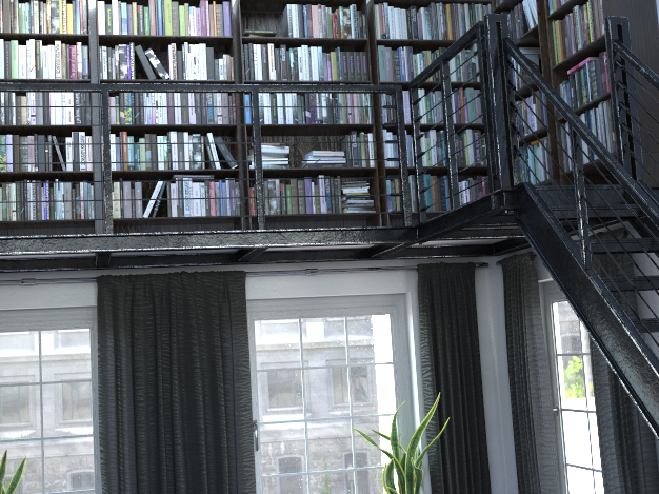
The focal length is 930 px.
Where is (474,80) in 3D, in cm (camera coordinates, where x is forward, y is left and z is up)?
(633, -97, 112)

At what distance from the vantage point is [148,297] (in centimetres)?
578

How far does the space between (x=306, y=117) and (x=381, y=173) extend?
0.61 metres

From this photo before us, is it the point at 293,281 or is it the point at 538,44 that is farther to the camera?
the point at 293,281

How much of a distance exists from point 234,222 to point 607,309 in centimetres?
296

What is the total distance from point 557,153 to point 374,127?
4.40 feet

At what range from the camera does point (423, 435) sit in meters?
6.21

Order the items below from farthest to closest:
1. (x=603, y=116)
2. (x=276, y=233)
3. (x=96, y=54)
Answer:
(x=96, y=54), (x=276, y=233), (x=603, y=116)

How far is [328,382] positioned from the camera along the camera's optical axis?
624 centimetres

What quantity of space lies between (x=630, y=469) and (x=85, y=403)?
10.6ft

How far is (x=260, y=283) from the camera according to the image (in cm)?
606

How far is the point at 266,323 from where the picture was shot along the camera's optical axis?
6188 millimetres

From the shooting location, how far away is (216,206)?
578cm

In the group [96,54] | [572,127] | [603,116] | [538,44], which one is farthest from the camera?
[96,54]

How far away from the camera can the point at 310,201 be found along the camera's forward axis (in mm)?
5941

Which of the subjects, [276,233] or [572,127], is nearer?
[572,127]

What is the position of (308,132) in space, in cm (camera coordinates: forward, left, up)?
(616, 14, 76)

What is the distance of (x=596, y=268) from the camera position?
16.7ft

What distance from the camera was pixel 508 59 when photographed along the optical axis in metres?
4.38

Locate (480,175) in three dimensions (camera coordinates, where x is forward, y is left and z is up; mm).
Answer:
(6540, -1044, 496)

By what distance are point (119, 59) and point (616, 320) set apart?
11.6 feet

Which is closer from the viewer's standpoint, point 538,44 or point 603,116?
point 603,116

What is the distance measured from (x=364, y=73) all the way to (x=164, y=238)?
1927 mm
